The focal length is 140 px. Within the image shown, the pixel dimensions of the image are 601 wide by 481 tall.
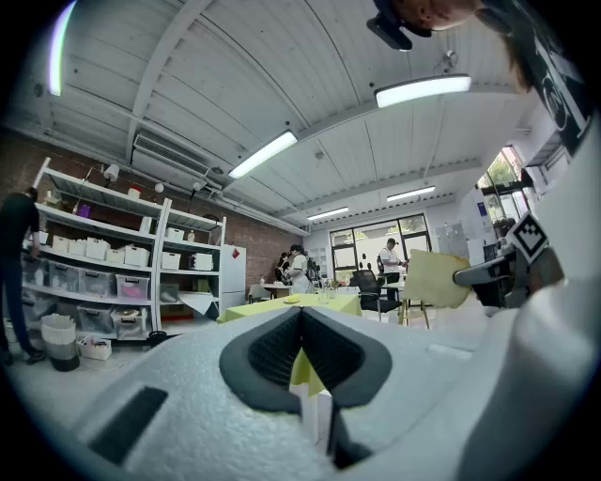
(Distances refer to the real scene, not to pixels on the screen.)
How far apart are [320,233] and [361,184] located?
2639 millimetres

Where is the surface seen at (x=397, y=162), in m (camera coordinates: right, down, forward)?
(1.914, -1.478, 2.292)

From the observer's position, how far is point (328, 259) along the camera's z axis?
5.048 m

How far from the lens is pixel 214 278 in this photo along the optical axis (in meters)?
2.197

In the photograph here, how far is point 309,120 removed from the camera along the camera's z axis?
156.6 centimetres

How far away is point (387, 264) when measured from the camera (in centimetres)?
285.9

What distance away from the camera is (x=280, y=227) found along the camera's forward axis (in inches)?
181.61

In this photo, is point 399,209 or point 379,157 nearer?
point 379,157

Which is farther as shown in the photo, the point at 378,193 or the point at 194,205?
the point at 378,193

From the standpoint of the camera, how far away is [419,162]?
7.227 ft

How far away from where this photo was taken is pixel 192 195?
2.047m

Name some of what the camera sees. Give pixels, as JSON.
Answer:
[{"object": "bread", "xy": [435, 278]}]

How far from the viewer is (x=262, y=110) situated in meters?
1.377

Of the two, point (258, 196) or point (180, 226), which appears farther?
point (258, 196)

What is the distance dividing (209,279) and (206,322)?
0.774 meters

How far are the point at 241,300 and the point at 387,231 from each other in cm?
480.7

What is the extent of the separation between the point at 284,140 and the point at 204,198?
6.773ft

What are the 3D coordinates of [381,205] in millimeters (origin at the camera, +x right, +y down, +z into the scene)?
(2580, -1034, 4108)
